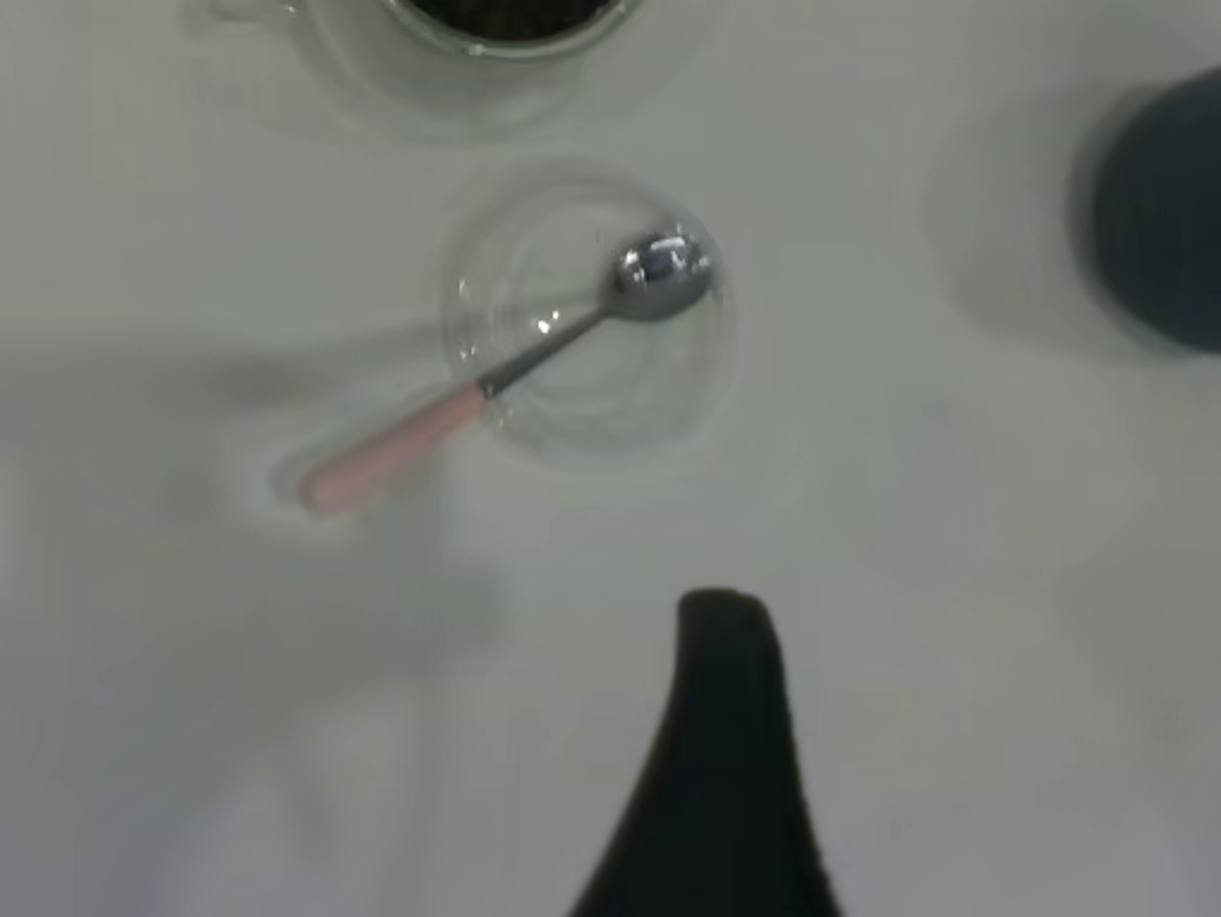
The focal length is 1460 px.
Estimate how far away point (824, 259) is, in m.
0.472
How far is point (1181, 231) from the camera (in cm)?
43.9
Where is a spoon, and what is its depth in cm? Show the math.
Pixel: (659, 276)
Endpoints: (299, 488), (703, 249)
Apparent span = √((703 − 299)² + (488 − 249)²) = 469 px
Physical span ≈ 14.4 cm
Distance = focal length × physical span ÷ apparent span = 1460 × 14.4 ÷ 469 = 44.8 cm
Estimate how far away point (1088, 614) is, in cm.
48.3
